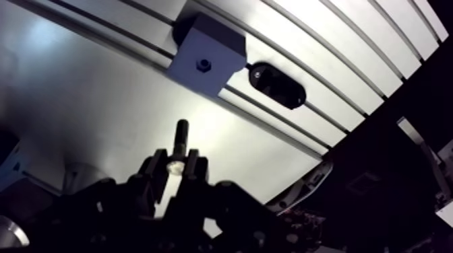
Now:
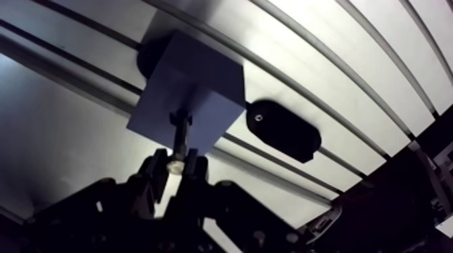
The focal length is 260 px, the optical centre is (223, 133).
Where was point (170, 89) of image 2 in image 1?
[197, 45]
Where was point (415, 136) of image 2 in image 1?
[387, 97]
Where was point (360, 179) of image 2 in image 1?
[344, 135]
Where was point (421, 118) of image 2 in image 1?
[390, 82]
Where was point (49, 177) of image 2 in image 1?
[86, 135]
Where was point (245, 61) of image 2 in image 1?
[246, 34]
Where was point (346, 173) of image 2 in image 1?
[332, 128]
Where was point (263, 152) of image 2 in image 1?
[263, 106]
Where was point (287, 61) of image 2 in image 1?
[276, 34]
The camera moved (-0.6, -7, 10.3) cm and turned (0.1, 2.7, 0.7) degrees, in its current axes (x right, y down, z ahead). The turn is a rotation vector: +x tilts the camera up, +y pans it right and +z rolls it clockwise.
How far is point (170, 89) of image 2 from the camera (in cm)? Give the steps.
Same point in image 1: (197, 45)
Lens distortion: too large to triangulate
Depth ~ 18.7 cm
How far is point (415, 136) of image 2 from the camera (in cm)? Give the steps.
Same point in image 1: (387, 97)
Lens distortion: too large to triangulate
Depth ~ 29.9 cm
